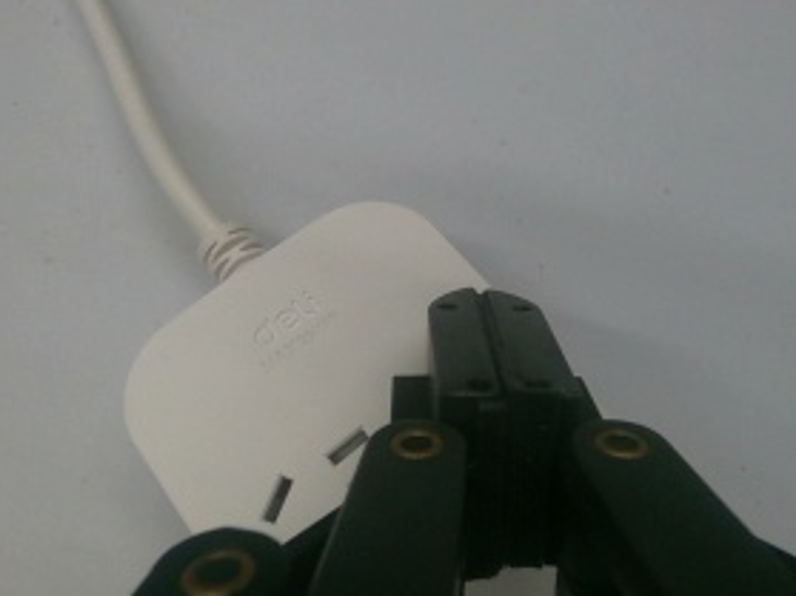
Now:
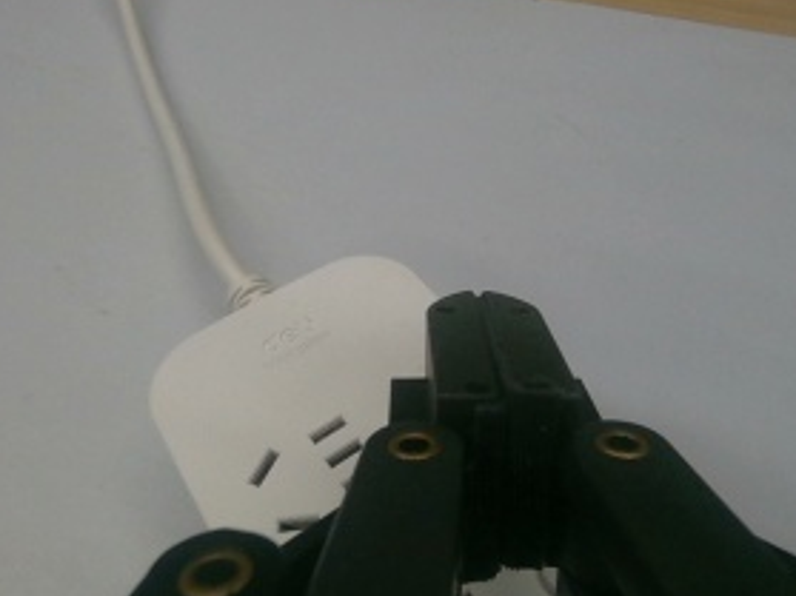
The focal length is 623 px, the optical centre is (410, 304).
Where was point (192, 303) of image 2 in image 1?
[156, 243]
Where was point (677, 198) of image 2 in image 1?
[727, 79]
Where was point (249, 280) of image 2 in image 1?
[226, 232]
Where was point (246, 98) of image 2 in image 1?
out of view
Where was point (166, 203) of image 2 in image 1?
[104, 105]
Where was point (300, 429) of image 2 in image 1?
[312, 443]
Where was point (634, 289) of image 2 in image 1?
[677, 206]
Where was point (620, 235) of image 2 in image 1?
[660, 133]
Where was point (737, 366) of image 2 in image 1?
[790, 300]
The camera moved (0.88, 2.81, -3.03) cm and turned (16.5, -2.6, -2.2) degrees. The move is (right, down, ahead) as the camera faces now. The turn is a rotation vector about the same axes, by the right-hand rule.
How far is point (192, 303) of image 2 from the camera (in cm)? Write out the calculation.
Same point in image 1: (156, 243)
Lens distortion: small
With the camera's turn undone = (156, 243) rotated by (-16.5, 2.6, 2.2) degrees = (185, 414)
Parallax in y = 414 − 303 = 111 px
Pixels from centre = 414 − 304 = 110 px
Depth = (focal length × move down − pixels from centre × move ahead) ÷ parallax = (623 × 2.81 − 110 × (-3.03)) ÷ 111 = (1750.63 − (-333.3)) ÷ 111 = 2083.93 ÷ 111 = 18.8 cm
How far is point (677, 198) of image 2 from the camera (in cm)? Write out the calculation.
Same point in image 1: (727, 79)
Lens distortion: small
With the camera's turn undone = (727, 79) rotated by (-16.5, 2.6, 2.2) degrees = (749, 277)
Parallax in y = 277 − 198 = 79 px
Pixels from centre = 277 − 304 = -27 px
Depth = (focal length × move down − pixels from centre × move ahead) ÷ parallax = (623 × 2.81 − (-27) × (-3.03)) ÷ 79 = (1750.63 − 81.81) ÷ 79 = 1668.82 ÷ 79 = 21.1 cm
